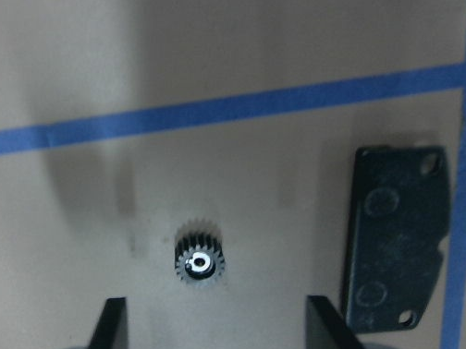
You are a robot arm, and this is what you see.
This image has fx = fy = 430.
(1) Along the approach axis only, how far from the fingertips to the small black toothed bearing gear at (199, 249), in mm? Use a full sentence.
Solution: Along the gripper's pointing direction, the small black toothed bearing gear at (199, 249) lies ahead of the fingertips by 26 millimeters.
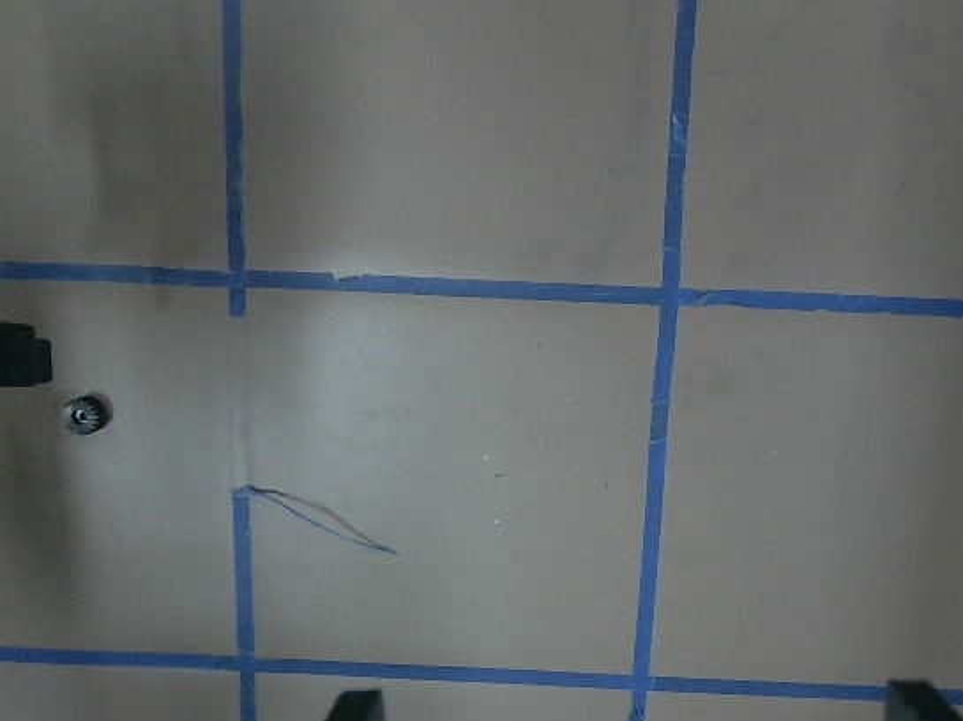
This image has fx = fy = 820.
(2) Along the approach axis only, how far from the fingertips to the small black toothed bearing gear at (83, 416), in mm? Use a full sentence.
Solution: Along the gripper's pointing direction, the small black toothed bearing gear at (83, 416) lies ahead of the fingertips by 323 millimeters.
